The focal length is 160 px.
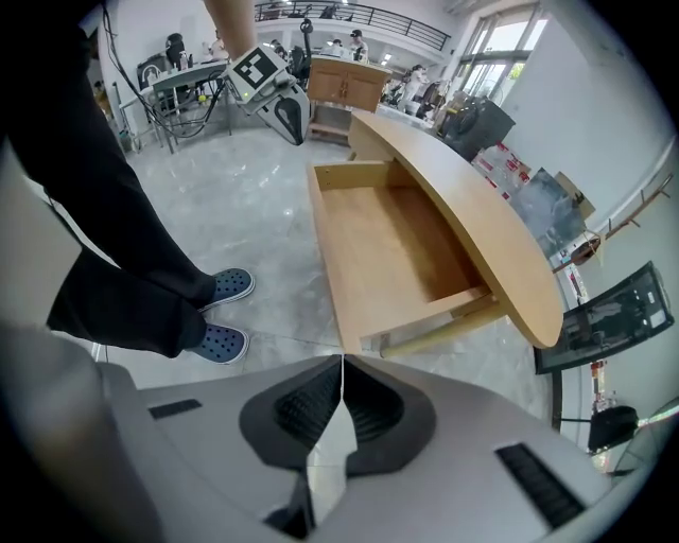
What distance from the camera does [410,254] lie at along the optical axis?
29.0 cm

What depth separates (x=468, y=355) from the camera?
1.905ft

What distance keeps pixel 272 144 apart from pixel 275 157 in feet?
1.024

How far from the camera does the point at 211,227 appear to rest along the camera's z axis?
2.077 feet

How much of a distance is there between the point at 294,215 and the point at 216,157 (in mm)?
1067

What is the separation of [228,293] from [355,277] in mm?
454

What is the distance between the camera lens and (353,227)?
0.308m

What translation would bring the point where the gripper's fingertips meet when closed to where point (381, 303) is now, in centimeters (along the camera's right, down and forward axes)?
(6.9, -0.8, 13.5)

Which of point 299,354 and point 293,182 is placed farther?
point 293,182

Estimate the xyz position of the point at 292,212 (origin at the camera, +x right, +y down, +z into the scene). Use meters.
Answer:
(-0.248, -0.316, 0.758)

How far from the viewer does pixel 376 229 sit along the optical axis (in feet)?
1.018

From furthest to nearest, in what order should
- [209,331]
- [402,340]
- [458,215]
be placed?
[402,340] > [209,331] > [458,215]

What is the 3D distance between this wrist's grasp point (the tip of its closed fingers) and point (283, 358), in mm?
450

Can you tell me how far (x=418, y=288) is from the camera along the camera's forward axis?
0.258 m

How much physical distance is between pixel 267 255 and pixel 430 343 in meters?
0.639

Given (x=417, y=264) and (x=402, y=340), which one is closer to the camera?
(x=417, y=264)

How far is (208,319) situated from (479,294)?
2.404 feet

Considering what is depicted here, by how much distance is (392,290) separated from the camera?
0.833ft

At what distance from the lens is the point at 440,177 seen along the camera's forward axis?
26.4 centimetres

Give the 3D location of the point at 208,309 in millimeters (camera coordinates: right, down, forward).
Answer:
(-480, 123, 474)

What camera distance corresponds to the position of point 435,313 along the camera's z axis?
0.173 m

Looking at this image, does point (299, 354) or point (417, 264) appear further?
point (299, 354)

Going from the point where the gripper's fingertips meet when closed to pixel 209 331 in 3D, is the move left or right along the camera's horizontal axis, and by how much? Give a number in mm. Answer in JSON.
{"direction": "left", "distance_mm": 389}

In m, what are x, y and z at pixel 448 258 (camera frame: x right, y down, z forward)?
(0.218, -0.035, 0.291)

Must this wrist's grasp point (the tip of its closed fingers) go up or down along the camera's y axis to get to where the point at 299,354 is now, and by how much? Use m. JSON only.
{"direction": "down", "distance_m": 0.204}

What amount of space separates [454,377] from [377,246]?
67.6cm

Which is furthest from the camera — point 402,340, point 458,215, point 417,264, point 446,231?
point 402,340
